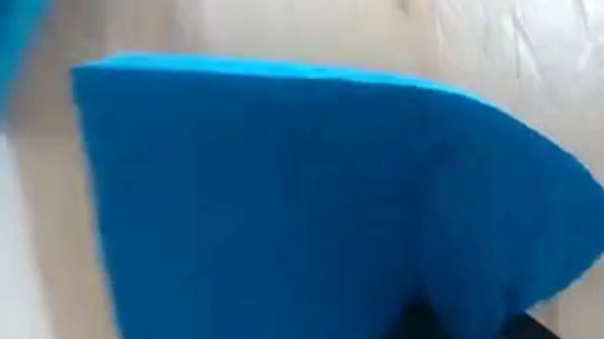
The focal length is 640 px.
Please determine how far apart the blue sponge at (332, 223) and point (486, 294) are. About 1 inch
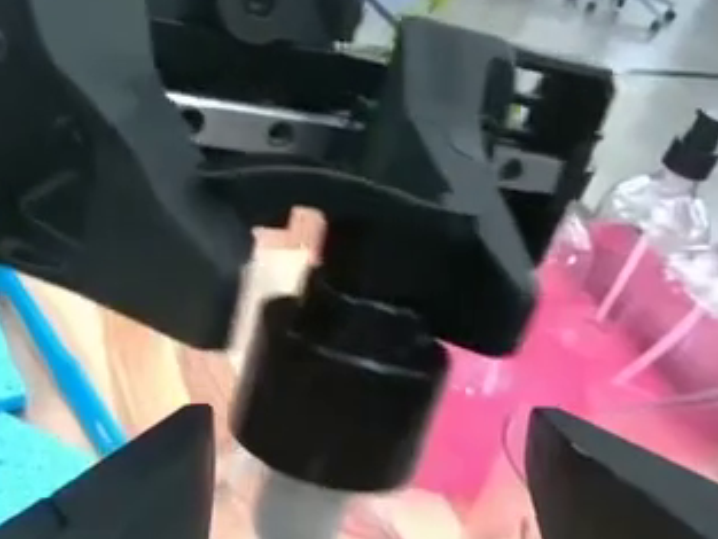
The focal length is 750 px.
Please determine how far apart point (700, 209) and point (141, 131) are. About 18 inches
